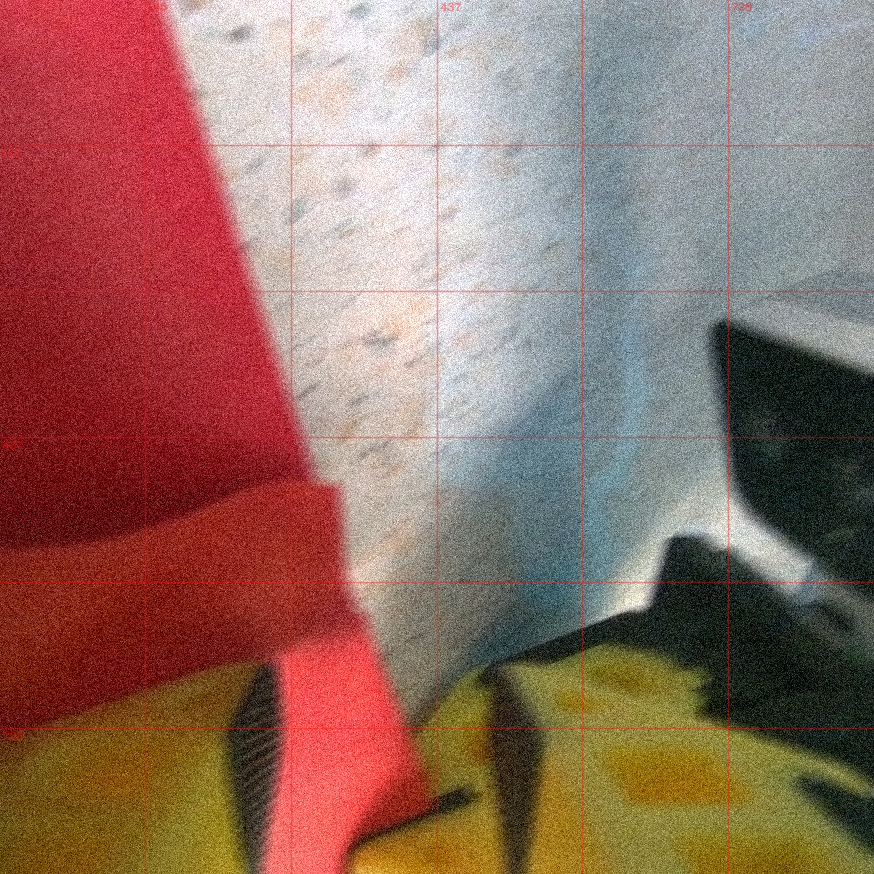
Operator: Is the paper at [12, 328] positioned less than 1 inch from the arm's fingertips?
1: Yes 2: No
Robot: 2
